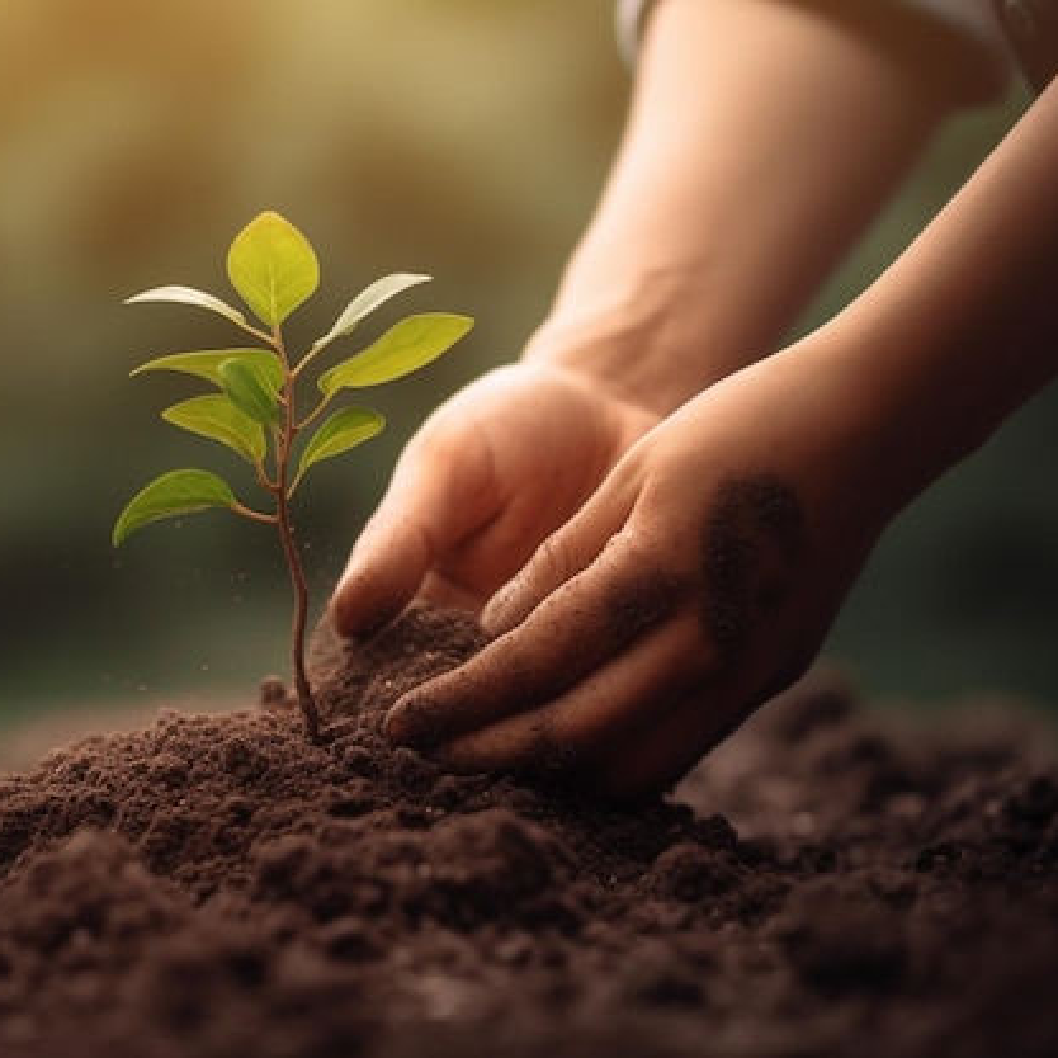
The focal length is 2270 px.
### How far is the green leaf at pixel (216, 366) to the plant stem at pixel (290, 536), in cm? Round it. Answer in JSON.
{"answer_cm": 6}

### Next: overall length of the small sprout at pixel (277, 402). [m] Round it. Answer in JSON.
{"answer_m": 0.14}

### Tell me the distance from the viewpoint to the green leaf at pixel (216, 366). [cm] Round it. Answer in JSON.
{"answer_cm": 65}

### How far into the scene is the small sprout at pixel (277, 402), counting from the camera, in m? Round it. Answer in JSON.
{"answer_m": 0.67}

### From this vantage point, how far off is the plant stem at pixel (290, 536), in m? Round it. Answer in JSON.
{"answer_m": 0.68}

